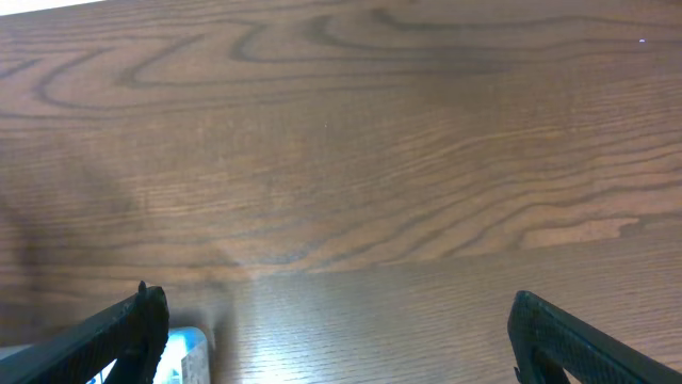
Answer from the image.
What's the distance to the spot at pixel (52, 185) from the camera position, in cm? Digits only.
38.9
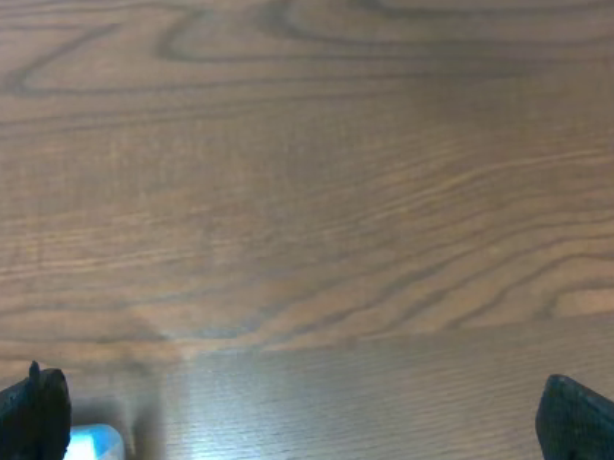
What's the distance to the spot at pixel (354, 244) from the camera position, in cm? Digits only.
36.8
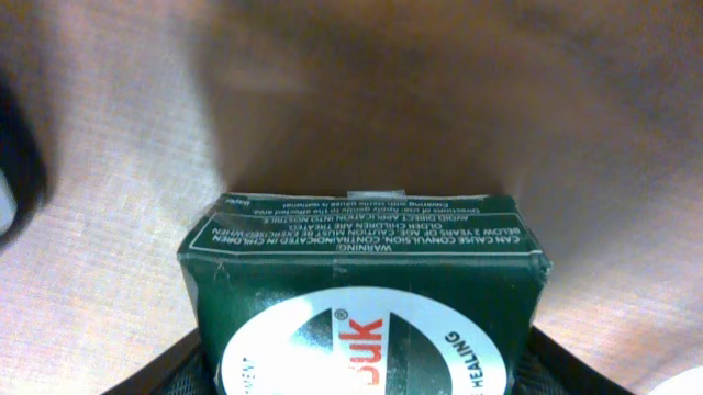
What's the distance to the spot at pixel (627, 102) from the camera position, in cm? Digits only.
6.5
